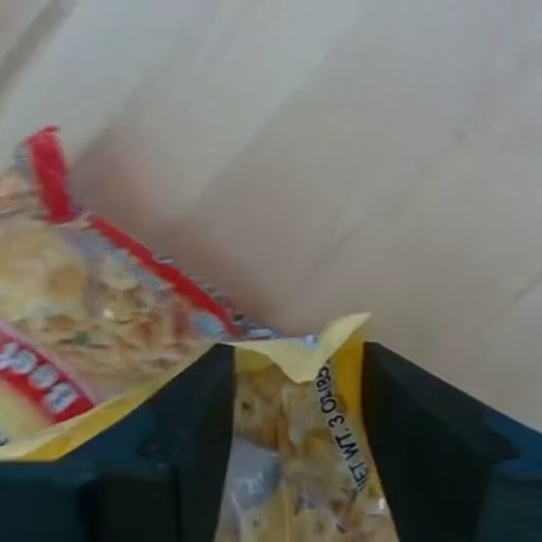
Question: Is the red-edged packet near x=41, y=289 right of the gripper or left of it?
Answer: Left, that's it.

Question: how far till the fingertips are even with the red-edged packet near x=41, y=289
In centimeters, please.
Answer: About 2.9 centimeters along the axis.

